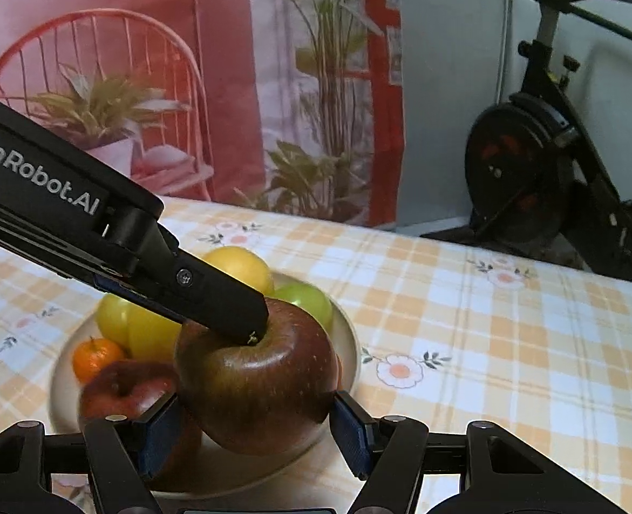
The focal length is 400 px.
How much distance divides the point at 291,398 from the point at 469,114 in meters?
1.51

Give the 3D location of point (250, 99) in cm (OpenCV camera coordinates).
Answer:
(-11.8, -31.2, 74.2)

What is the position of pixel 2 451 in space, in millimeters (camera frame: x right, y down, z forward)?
(-64, 39, 57)

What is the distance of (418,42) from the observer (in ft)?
4.04

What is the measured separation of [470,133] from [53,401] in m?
1.42

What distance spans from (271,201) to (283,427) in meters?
0.78

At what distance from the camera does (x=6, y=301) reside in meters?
0.32

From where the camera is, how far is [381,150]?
0.96 m

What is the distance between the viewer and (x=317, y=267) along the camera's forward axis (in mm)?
364

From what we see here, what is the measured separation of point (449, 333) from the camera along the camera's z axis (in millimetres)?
284

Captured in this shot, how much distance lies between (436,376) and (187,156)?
24.89 inches

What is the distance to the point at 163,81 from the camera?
0.63m

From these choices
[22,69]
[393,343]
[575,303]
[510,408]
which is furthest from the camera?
[22,69]

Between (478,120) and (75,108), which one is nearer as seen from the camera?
(75,108)

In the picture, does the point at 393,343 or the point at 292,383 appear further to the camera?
the point at 393,343

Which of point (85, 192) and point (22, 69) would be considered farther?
point (22, 69)

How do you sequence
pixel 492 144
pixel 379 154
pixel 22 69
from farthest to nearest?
1. pixel 492 144
2. pixel 379 154
3. pixel 22 69

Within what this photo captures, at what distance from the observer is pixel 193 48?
2.077 feet

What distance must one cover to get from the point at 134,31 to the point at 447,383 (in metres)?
0.68

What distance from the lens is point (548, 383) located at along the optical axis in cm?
23.5

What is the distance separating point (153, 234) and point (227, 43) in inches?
27.97

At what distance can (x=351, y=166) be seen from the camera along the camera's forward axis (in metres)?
0.93

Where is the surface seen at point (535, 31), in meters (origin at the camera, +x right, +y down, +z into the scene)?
(0.853, -0.866, 1.181)
